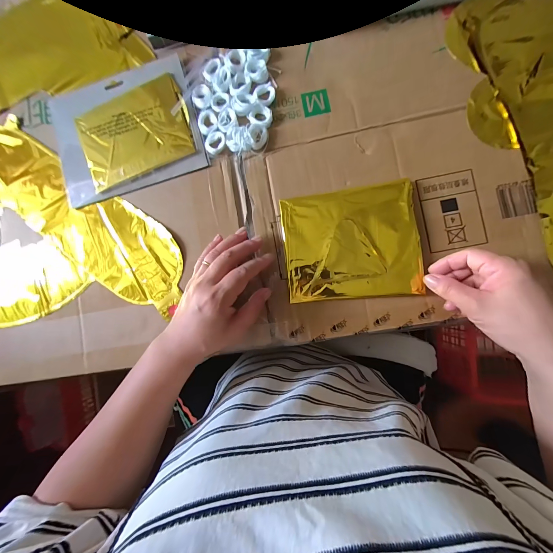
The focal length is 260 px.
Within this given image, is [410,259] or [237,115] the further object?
[237,115]

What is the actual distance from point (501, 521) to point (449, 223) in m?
0.268

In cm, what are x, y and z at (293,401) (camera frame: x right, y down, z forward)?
(1.6, 11.7, 24.1)

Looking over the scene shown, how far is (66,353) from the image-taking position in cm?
33.8

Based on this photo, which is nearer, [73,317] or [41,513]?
[41,513]

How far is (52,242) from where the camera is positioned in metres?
0.360

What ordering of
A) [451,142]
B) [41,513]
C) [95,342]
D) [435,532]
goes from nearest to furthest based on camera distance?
1. [435,532]
2. [41,513]
3. [451,142]
4. [95,342]

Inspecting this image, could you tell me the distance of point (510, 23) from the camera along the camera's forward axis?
1.010 feet

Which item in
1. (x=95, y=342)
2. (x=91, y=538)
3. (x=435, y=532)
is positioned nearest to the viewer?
(x=435, y=532)

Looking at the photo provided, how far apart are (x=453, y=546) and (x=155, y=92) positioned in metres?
0.512

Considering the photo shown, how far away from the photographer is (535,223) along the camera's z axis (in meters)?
0.295

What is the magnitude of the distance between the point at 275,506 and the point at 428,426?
0.902ft

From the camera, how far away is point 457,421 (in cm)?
60.3

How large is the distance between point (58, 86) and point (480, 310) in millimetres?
622

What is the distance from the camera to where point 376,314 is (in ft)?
1.010

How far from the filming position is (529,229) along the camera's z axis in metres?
0.296

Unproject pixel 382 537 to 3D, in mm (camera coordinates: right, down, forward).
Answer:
(53, 130, 128)

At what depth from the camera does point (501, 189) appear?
30.1cm

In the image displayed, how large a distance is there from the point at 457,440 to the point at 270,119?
769 mm

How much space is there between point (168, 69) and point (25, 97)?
22.8 cm

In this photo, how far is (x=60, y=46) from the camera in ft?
1.357

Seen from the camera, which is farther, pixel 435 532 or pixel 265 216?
pixel 265 216

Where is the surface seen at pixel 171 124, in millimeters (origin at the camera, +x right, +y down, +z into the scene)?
(-141, -203, 343)
